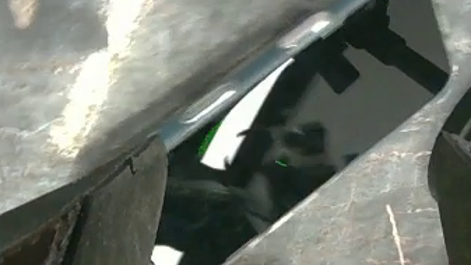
Check whether the end effector's approach axis comes within 2cm of the phone at 298,125.
no
How far in the gripper's pointing direction does the phone at 298,125 lie beyond the fingertips?
roughly 4.0cm
